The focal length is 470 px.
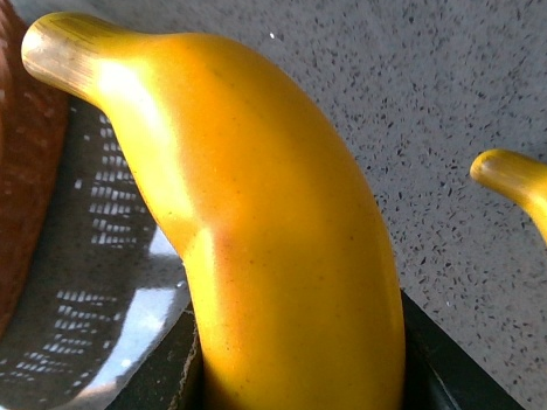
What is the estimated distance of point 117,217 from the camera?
0.955 feet

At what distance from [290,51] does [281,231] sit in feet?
0.682

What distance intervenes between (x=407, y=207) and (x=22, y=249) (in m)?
0.241

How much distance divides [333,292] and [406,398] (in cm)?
2.9

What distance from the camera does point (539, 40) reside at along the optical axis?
0.674 feet

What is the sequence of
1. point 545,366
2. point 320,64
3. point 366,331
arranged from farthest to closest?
point 320,64, point 545,366, point 366,331

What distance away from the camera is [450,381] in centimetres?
7.4

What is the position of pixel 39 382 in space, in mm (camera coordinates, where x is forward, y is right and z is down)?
(296, -151, 115)

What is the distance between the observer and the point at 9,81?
25.4cm

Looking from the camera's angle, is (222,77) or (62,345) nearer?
(222,77)

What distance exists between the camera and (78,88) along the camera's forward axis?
0.096m

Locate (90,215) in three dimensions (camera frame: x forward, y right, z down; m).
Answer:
(0.301, -0.120, 0.007)

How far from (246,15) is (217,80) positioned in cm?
21.7

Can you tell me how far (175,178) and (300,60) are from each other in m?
0.196

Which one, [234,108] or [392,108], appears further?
[392,108]

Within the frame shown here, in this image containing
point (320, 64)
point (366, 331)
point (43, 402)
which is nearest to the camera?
point (366, 331)

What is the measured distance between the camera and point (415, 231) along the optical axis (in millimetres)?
215

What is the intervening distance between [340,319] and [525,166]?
0.479 ft

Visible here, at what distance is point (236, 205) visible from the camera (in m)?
0.072

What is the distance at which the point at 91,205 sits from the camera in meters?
0.302

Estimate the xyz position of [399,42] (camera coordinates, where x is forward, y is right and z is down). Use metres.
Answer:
(0.232, 0.063, -0.081)

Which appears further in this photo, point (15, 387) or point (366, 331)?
point (15, 387)

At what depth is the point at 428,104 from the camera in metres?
0.221
